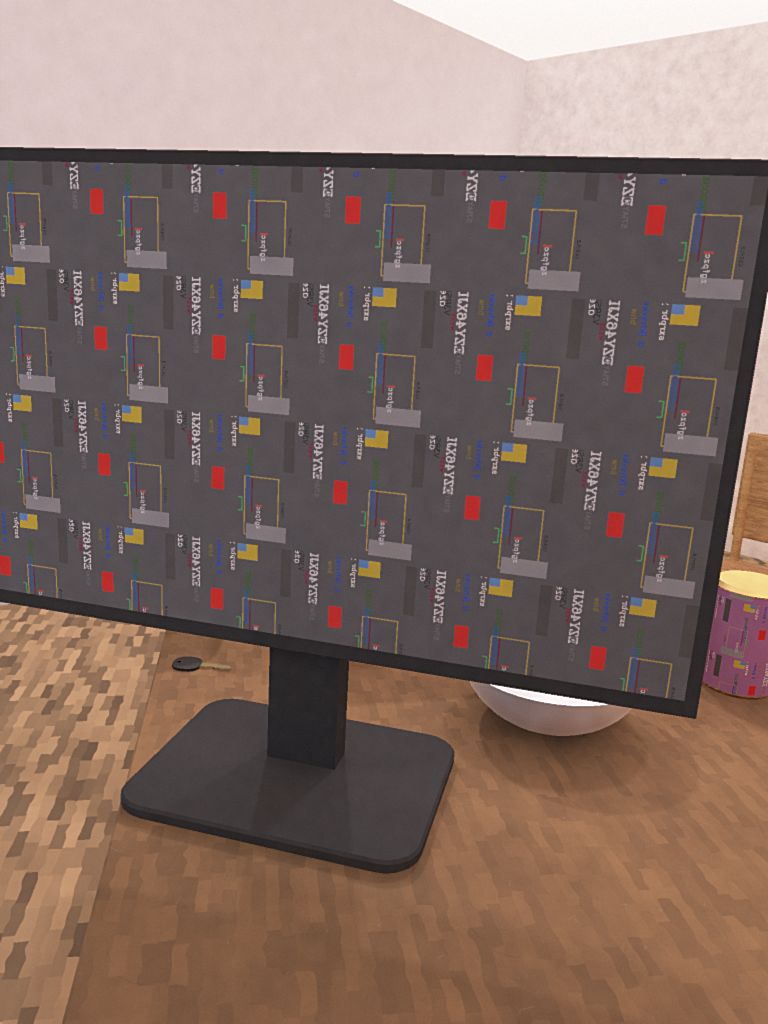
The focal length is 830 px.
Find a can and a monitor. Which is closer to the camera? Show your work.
Can: at (739, 637), depth ≈ 79.1 cm
Monitor: at (375, 442), depth ≈ 54.9 cm
Comparison: 54.9 < 79.1
Closer to the camera: monitor
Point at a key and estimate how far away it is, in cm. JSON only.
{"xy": [195, 664], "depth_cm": 80.5}
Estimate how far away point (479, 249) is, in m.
0.504
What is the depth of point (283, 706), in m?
0.627
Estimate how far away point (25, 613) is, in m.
2.982
